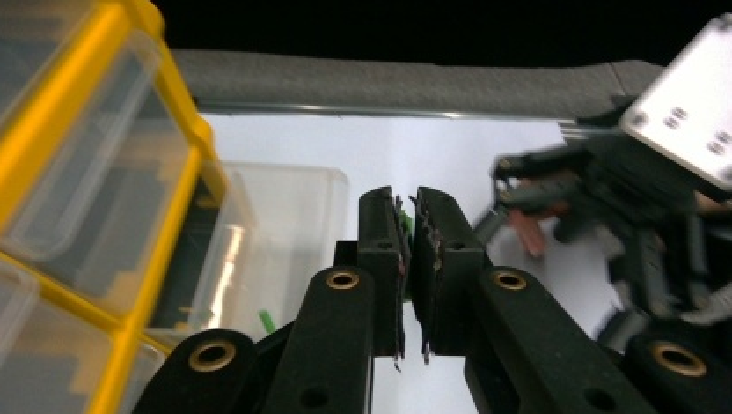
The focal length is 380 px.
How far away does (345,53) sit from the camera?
1.312 m

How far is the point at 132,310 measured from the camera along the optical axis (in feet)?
0.633

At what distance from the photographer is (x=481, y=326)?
0.075m

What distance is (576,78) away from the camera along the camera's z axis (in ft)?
4.653

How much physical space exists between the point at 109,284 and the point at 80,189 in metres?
0.057

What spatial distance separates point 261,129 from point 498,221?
0.296 m

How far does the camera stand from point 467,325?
8.2cm

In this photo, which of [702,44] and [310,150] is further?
[310,150]

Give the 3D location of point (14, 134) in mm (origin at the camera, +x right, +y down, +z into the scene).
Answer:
(-120, -25, 131)

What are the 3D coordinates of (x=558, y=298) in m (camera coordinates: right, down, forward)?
(0.164, 0.078, 0.322)

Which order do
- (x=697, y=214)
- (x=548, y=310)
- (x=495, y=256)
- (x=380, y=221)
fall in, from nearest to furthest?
(x=548, y=310), (x=380, y=221), (x=697, y=214), (x=495, y=256)

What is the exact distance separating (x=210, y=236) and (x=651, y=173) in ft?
1.041

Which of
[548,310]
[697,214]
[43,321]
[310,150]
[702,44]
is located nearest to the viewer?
[548,310]

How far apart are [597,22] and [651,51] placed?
26.4cm

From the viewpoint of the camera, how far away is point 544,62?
52.48 inches

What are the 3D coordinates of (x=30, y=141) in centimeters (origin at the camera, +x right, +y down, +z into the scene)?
(-11.6, -2.3, 13.2)

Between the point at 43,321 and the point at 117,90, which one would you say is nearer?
the point at 43,321

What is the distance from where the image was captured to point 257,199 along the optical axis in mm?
301

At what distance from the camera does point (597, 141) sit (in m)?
0.239

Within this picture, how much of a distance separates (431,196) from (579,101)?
4.950 ft

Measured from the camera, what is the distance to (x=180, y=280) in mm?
309

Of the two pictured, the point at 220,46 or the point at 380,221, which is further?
the point at 220,46

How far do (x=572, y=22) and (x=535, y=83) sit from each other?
227mm
